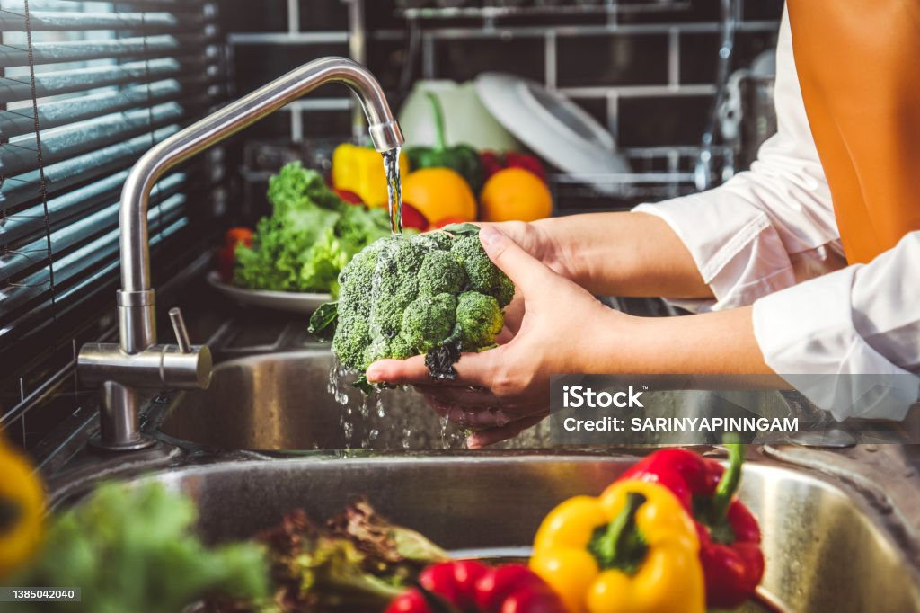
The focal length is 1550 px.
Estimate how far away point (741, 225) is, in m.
1.36
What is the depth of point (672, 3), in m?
2.07
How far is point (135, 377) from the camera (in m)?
1.08
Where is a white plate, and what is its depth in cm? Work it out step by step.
Pixel: (552, 126)
Endpoints: (477, 76), (626, 173)
Size in the image = √((626 - 477)² + (173 - 76)²) = 178 px
True size ≈ 22.2 cm
Distance = focal length · true size / size in the image = 1550 · 22.2 / 178 = 193.3 cm
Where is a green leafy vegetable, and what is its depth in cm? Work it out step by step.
Pixel: (344, 560)
Endpoints: (272, 567), (446, 552)
Size in the image = √((446 - 272)² + (567 - 552)²) = 175 px
True size ≈ 9.9 cm
Distance = focal length · true size / size in the image = 1550 · 9.9 / 175 = 87.7 cm
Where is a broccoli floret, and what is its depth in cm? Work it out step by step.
Pixel: (417, 301)
Endpoints: (310, 329), (508, 279)
Size in the image = √((508 - 310)² + (329 - 279)²) = 204 px
True size ≈ 15.2 cm
Distance = focal length · true size / size in the image = 1550 · 15.2 / 204 = 115.5 cm
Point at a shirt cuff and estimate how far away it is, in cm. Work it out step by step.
Pixel: (727, 247)
Endpoints: (669, 199), (776, 290)
Size in the image = √((776 - 669)² + (290 - 199)²) = 140 px
True size ≈ 12.3 cm
Distance = focal length · true size / size in the image = 1550 · 12.3 / 140 = 136.2 cm
